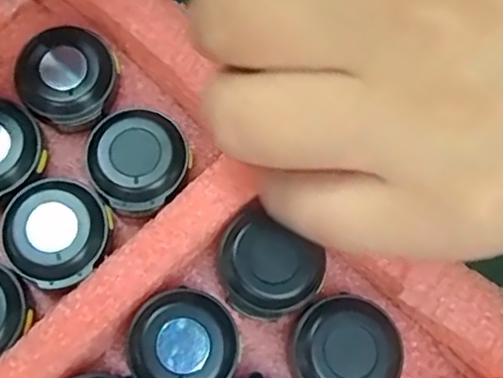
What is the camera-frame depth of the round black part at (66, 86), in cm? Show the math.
Opposite edges: (67, 25), (68, 133)
True size parallel to the image plane ≈ 3.2 cm
Size in the image = sqrt((68 - 67)^2 + (133 - 25)^2) = 108 px
Focal length ≈ 630 px
Depth = focal length * true size / size in the image = 630 * 3.2 / 108 = 18.7 cm
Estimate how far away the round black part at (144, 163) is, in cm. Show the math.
Opposite edges: (138, 109), (138, 217)
True size parallel to the image plane ≈ 3.1 cm
Size in the image = 217 - 109 = 108 px
Depth = focal length * true size / size in the image = 630 * 3.1 / 108 = 18.1 cm
